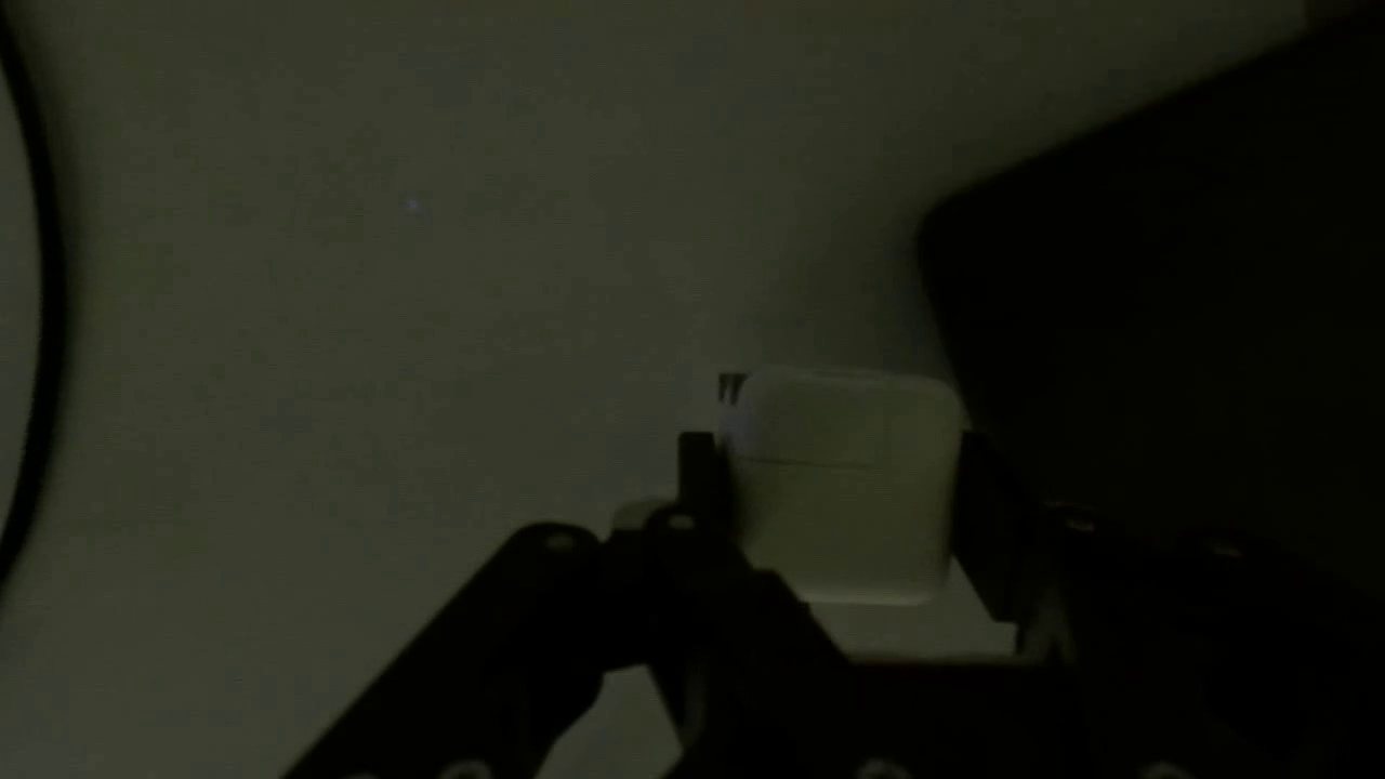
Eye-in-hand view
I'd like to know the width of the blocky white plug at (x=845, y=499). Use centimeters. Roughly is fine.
4 centimeters
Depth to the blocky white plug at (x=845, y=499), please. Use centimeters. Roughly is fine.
15 centimeters
